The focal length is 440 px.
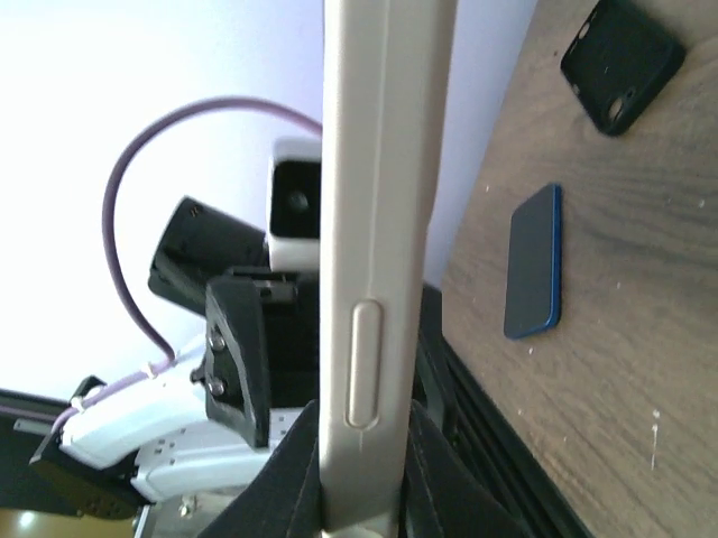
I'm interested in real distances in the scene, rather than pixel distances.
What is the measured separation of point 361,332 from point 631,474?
290 millimetres

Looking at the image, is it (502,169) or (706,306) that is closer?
(706,306)

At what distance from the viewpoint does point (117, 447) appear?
387mm

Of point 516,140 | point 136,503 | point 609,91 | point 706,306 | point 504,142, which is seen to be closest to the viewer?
point 706,306

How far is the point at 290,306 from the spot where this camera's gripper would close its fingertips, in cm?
12.8

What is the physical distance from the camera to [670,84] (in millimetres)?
312

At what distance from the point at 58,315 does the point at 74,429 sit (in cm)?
37.6

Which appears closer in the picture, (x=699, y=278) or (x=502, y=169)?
(x=699, y=278)

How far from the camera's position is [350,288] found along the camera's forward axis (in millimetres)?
52

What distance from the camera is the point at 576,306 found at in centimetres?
34.9

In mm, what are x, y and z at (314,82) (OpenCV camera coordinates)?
(-62, -273, 639)

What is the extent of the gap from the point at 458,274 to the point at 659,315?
339mm

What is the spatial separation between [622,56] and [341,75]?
0.422 m

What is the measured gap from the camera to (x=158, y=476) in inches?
15.78

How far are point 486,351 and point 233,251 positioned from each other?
0.310m

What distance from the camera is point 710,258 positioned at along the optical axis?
24.8cm

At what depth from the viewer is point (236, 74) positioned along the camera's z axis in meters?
0.621

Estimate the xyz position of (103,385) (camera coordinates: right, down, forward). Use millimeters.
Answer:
(-255, 117, 438)

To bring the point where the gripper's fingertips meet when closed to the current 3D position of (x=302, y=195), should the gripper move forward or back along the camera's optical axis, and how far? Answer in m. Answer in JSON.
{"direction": "forward", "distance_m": 0.103}

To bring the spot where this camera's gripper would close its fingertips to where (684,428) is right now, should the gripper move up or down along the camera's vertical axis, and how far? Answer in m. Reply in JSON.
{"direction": "down", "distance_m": 0.053}

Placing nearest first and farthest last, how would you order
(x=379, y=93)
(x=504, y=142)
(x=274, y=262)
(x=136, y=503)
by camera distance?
(x=379, y=93)
(x=274, y=262)
(x=136, y=503)
(x=504, y=142)

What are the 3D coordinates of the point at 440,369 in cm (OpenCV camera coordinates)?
(3.2, 3.9, 16.9)

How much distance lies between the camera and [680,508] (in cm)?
22.9

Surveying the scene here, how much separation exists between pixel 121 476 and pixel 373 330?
452mm

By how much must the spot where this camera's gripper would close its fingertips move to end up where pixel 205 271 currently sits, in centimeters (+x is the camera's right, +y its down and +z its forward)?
(-9.5, -3.3, 17.5)

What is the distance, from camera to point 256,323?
6.79 inches

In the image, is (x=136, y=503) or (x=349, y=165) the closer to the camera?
(x=349, y=165)
